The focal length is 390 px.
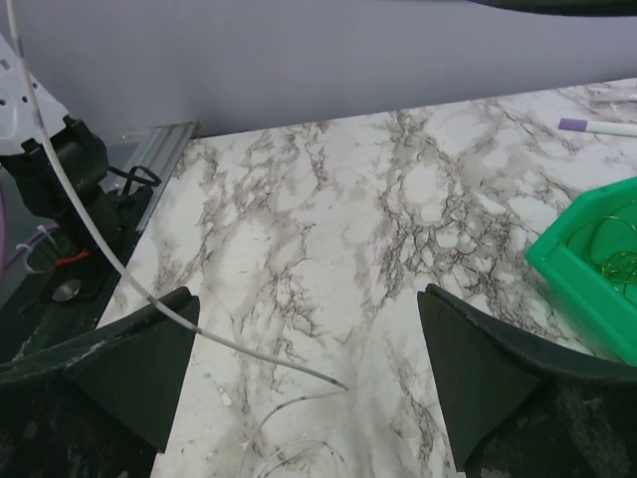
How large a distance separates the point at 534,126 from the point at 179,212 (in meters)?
0.48

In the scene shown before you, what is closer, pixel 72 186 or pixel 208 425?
pixel 208 425

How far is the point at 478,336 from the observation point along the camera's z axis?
0.09 metres

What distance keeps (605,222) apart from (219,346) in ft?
1.13

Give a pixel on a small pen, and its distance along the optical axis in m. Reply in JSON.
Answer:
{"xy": [597, 125], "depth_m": 0.485}

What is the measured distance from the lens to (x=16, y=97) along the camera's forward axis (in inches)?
13.71

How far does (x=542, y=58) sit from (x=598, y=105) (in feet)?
0.42

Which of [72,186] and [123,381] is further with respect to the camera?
[72,186]

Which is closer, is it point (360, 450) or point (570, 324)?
point (360, 450)

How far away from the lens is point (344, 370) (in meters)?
0.31

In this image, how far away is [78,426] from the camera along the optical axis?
0.250 feet

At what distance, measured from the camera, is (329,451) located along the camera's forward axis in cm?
27.3

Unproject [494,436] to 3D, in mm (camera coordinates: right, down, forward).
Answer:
(37, 42, 83)

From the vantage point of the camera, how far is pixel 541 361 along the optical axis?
0.07m

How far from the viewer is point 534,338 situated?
0.09 metres

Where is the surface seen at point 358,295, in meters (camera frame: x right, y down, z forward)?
(0.035, 0.050, 0.367)

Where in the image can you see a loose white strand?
(91,229)

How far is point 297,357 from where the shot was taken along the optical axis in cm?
33.1

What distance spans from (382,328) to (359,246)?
0.339 ft
